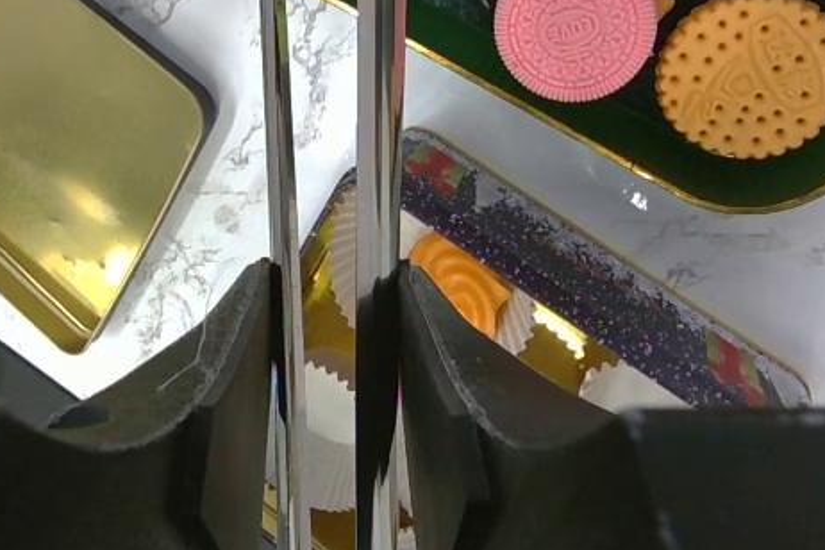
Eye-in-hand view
Moving the orange swirl cookie at 474,288 over to the round orange cookie at 754,68 requires a horizontal shift in the frame to the right.
For the round orange cookie at 754,68 versus the orange swirl cookie at 474,288 in the camera frame, the vertical direction is up.
